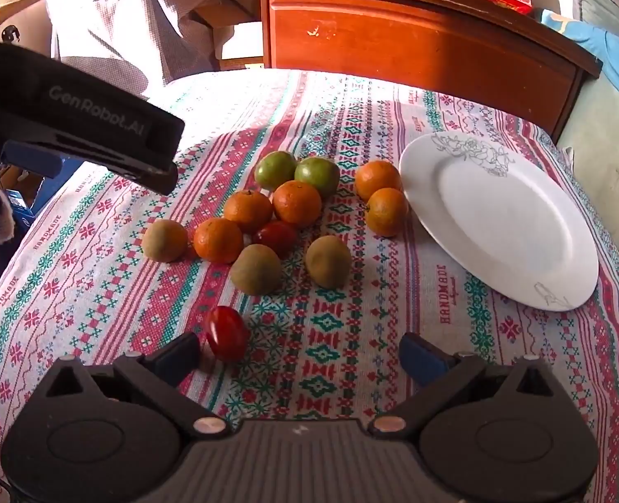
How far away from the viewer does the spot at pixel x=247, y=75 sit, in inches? The camera is 14.0 inches from the spot at pixel x=247, y=75.
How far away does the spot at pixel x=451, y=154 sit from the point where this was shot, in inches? It's 10.2 inches away.
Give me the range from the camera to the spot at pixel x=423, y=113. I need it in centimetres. Somewhere near 32.3 centimetres.
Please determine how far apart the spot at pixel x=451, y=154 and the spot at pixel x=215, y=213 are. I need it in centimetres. About 21.8 centimetres.
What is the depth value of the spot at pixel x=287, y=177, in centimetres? The spot at pixel x=287, y=177 sits about 21.9 centimetres away.
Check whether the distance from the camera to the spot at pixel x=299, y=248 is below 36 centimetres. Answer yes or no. yes
